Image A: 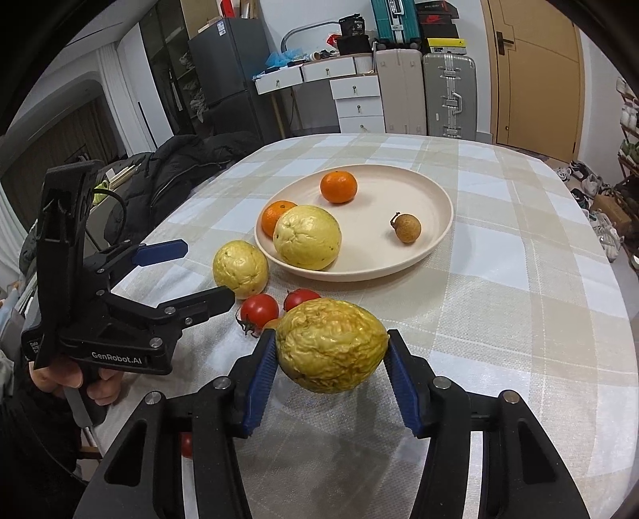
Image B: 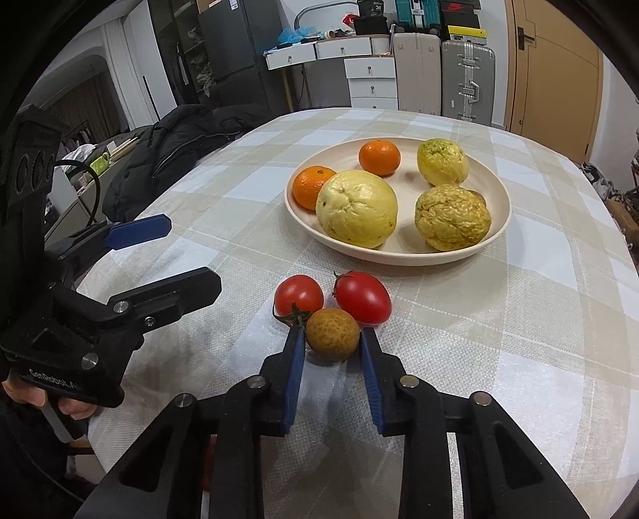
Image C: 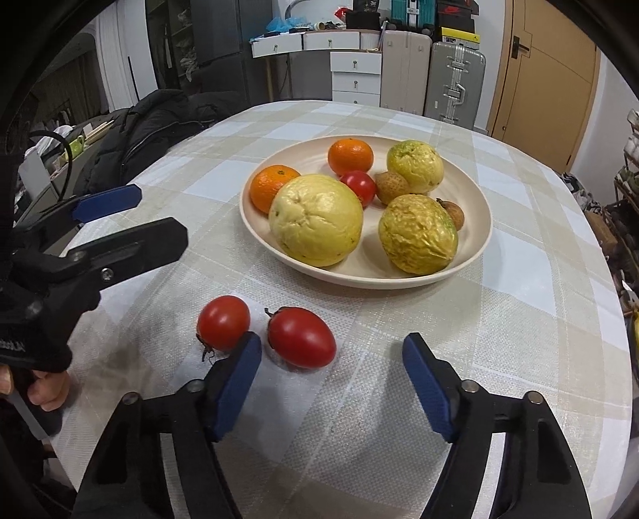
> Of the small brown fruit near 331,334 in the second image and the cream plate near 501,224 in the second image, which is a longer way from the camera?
the cream plate
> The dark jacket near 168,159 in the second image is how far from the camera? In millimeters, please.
537 mm
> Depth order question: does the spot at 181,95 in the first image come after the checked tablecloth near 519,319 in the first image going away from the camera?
yes
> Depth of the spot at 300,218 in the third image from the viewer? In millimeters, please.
122 mm
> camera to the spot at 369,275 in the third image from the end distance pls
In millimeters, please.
177 mm
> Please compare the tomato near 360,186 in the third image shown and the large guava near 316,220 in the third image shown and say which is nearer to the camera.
the large guava
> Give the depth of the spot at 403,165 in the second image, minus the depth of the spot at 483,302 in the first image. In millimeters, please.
81 mm
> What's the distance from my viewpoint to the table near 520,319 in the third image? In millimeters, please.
134 mm
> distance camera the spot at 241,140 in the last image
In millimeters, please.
303 mm
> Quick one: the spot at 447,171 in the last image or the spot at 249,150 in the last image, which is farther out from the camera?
the spot at 249,150 in the last image
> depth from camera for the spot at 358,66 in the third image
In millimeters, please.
1315 mm
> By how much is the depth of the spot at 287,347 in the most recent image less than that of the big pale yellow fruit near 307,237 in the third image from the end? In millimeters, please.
71 mm
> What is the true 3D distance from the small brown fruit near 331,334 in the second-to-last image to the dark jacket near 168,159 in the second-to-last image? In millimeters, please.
736 mm
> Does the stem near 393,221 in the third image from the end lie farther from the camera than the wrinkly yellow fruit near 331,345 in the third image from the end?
yes
